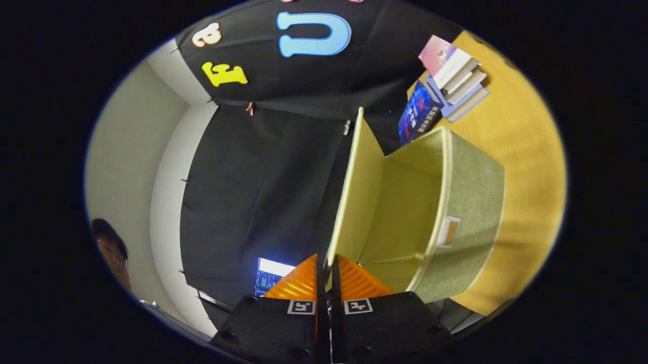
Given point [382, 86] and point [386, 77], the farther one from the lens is point [382, 86].
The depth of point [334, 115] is one thousand thirty-four millimetres.
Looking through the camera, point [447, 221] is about one hundred forty-three millimetres away.
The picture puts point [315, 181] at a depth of one thousand ten millimetres.
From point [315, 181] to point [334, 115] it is five hundred forty-four millimetres.
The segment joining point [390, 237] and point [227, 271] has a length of one thousand one hundred eighty-two millimetres.
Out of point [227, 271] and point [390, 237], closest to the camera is point [390, 237].
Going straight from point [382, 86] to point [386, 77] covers one hundred one millimetres.
